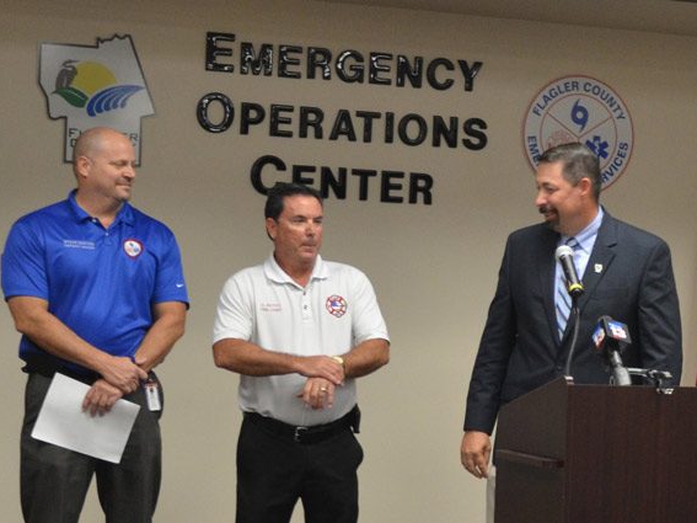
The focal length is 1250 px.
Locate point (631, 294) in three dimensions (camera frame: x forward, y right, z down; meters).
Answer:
(4.15, 0.94, 0.11)

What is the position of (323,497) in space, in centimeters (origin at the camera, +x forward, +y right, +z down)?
(451, -9, 85)

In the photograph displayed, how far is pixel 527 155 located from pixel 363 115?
35.4 inches

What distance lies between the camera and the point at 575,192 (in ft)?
13.9

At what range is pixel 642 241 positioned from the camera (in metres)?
4.21

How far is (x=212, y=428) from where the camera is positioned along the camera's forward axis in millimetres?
6081

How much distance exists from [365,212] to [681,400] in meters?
3.46

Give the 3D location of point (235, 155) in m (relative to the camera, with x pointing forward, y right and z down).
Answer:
(6.11, -0.55, -0.52)

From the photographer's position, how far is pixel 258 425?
4.51m

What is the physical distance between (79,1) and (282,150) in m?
1.20

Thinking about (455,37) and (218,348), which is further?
(455,37)

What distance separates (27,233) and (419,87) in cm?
267

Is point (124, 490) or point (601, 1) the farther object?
point (601, 1)

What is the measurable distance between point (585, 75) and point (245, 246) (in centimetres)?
201

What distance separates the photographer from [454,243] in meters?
6.40

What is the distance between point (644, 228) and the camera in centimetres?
660

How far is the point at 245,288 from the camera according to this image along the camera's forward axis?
458cm

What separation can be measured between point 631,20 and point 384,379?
2210mm

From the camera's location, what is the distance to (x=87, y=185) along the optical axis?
4325 millimetres

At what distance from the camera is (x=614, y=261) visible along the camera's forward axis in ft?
13.7

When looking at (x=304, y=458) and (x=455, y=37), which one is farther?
(x=455, y=37)
